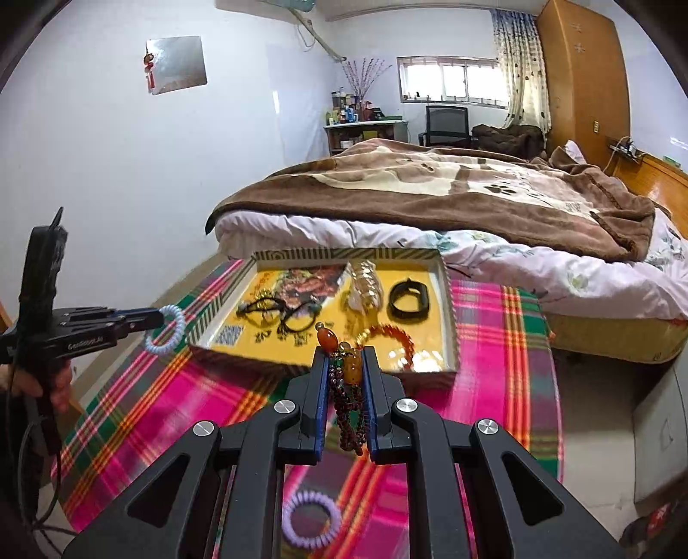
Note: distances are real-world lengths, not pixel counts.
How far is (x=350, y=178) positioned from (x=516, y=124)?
2.131 m

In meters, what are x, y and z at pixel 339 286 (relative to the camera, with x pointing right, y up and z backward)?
(-0.005, 0.003, -0.401)

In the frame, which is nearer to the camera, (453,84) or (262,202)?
(262,202)

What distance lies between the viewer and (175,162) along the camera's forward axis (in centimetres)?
114.6

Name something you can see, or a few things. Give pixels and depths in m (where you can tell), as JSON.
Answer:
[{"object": "black band", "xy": [409, 298]}, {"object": "brown blanket", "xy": [430, 184], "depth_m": 0.920}, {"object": "grey cabinet", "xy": [662, 430]}, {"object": "purple spiral hair tie", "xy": [311, 518]}]

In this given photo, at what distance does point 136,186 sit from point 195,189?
39.9 cm

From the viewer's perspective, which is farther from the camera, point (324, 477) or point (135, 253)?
point (135, 253)

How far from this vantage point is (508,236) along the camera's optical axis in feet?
1.912

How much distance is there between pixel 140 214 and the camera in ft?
3.437

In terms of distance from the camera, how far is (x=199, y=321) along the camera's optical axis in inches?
12.90

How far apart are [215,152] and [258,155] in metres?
0.386

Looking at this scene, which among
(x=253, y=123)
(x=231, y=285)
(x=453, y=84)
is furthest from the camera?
(x=453, y=84)

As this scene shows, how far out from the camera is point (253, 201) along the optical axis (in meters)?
0.827

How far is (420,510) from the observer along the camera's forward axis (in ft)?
0.126

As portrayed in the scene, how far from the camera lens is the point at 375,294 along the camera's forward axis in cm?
31.0

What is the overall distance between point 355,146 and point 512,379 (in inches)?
69.80

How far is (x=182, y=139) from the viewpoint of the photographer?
1135mm

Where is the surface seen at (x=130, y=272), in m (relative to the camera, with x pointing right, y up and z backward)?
(-1.107, 0.085, -1.054)
